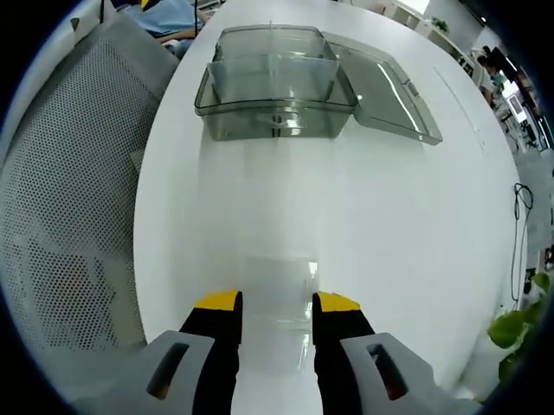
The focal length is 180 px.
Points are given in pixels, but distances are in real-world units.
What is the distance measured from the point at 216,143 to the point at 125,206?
0.367 ft

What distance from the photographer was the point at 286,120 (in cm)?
12.2

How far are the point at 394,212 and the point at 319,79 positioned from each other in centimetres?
13.8

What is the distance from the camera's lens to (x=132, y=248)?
0.131 meters

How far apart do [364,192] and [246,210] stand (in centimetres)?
9.9

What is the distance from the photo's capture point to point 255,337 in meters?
0.117

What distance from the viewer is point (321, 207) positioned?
0.456 feet

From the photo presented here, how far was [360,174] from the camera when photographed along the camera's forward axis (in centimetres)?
14.6

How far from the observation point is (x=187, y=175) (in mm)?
141

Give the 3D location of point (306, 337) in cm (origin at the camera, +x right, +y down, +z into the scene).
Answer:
(2.3, 9.9, 11.7)

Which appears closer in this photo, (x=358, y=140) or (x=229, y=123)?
(x=229, y=123)

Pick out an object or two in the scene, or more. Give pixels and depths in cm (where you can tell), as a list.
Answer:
- grey mesh chair (70, 172)
- box (273, 99): 10.2 cm

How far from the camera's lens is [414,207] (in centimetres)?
14.1

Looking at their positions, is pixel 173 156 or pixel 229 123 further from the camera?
pixel 173 156

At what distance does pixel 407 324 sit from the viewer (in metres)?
0.117

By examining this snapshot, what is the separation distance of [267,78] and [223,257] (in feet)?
0.515

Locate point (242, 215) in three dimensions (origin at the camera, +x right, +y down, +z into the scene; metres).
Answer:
(-0.026, 0.003, 0.136)
